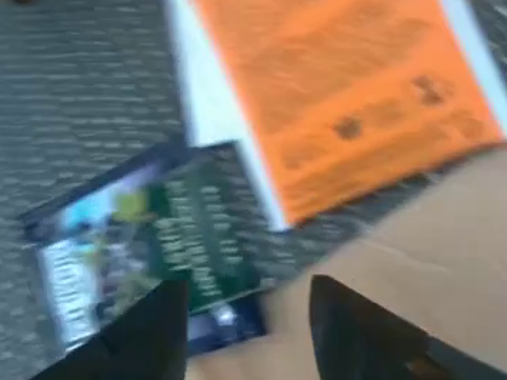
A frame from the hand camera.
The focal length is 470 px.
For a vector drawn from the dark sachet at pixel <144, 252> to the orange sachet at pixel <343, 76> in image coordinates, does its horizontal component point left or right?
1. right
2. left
1
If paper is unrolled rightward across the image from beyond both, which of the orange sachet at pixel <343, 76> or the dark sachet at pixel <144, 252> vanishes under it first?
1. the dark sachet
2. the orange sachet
1
